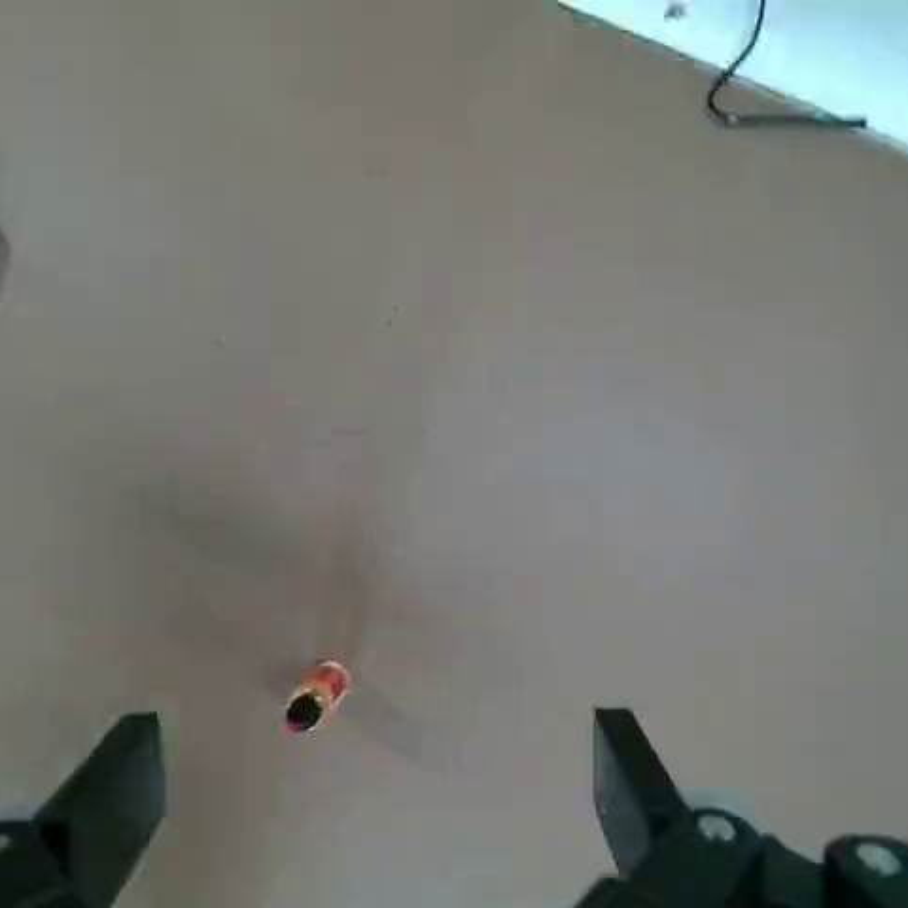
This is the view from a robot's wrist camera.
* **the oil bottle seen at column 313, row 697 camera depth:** 52 cm
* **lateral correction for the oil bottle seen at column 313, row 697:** Left
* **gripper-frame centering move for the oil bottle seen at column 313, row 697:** Left: 7 cm, then down: 16 cm
